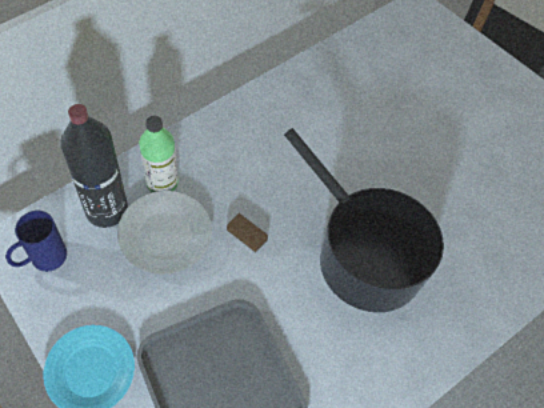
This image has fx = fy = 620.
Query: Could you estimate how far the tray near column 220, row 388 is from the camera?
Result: About 41.8 inches from the camera.
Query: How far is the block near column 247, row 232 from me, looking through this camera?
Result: It's 47.2 inches away.
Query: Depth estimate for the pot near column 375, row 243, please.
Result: Around 48.4 inches.
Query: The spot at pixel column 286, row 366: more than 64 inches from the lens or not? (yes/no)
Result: no
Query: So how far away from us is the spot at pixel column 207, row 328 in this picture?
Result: Estimated at 43.9 inches.
